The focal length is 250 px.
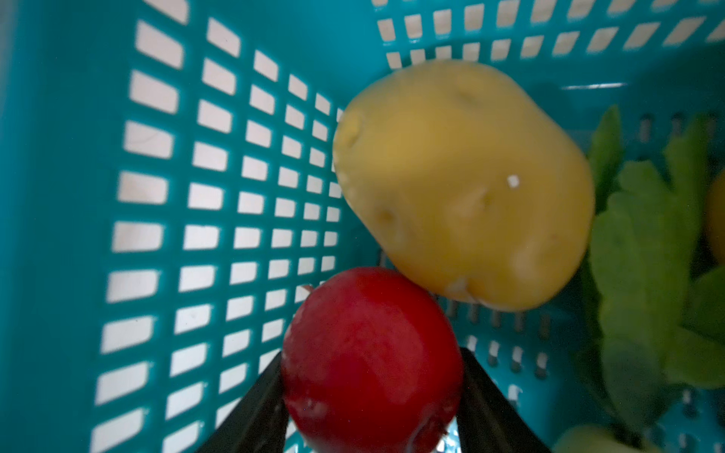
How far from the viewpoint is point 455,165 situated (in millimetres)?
69

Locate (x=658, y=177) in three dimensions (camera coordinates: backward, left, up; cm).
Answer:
(-7.7, -8.7, 1.2)

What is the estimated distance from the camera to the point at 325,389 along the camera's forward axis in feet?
0.22

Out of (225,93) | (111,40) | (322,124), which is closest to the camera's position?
(111,40)

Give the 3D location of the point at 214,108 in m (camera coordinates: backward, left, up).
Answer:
(-0.074, 0.046, 0.031)

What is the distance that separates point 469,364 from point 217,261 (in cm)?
8.5

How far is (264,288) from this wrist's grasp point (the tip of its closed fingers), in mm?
48

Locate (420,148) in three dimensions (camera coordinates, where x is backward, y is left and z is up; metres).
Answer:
(-0.073, -0.014, 0.019)

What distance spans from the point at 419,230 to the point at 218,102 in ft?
0.23

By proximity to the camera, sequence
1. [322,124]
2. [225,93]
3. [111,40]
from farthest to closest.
[322,124] > [225,93] > [111,40]

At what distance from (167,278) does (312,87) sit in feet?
0.26

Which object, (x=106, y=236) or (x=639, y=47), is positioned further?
(x=639, y=47)

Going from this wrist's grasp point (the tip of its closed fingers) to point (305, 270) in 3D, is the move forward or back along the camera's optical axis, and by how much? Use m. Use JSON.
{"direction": "forward", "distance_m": 0.020}

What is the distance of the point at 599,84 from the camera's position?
0.331 feet

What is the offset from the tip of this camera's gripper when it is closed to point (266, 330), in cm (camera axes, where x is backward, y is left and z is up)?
(-0.5, 4.0, 1.0)

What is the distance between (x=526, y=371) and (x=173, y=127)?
0.15 m

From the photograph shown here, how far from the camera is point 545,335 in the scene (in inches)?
4.13

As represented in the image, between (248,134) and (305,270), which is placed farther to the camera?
(305,270)

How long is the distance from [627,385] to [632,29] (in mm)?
104

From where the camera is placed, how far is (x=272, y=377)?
0.07 meters

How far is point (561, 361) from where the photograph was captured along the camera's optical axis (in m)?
0.10

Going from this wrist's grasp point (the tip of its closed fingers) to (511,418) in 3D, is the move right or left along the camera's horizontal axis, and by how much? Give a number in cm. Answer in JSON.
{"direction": "right", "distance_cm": 3.4}

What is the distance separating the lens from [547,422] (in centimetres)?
10.4

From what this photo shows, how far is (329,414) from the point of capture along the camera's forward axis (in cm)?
6.6

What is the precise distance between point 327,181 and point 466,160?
0.224 feet

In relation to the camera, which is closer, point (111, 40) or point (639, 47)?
point (111, 40)

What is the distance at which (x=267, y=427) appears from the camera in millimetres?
63
